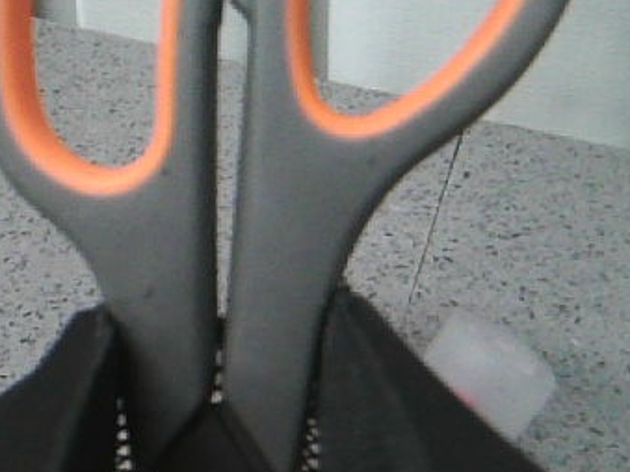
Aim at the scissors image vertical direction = Up
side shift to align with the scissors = Right by 1.0 centimetres
